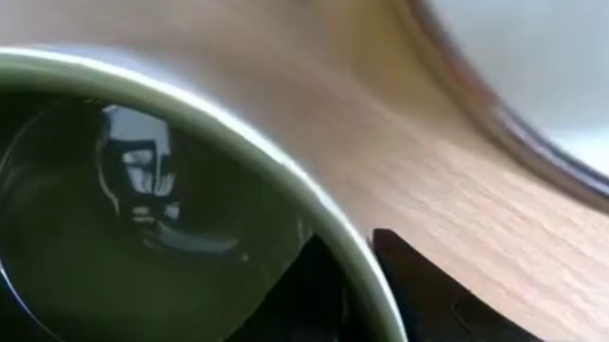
The spot at 320,248 appears at a camera distance of 9.5 cm.
The distance from the camera to the spot at 421,147 is 17.1 cm.
In this image, the depth of the spot at 339,69 is roughly 16.4 cm.
The nearer to the camera, of the spot at 171,323 and the spot at 320,181, is the spot at 171,323.
